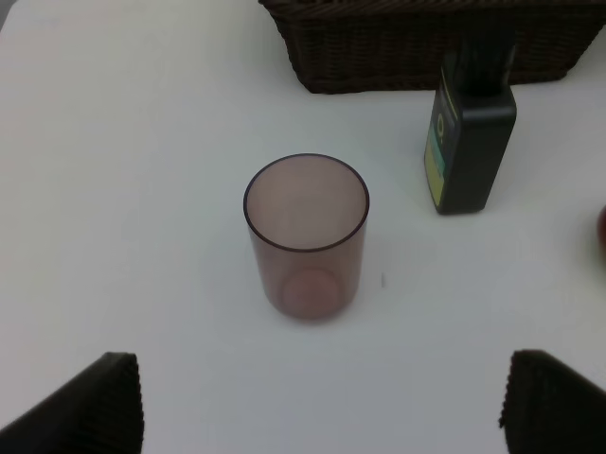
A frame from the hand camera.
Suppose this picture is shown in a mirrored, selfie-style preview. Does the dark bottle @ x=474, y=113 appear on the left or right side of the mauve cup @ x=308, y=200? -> left
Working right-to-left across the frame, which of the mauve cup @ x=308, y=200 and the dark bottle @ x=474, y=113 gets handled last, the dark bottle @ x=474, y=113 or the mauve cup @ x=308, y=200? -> the mauve cup
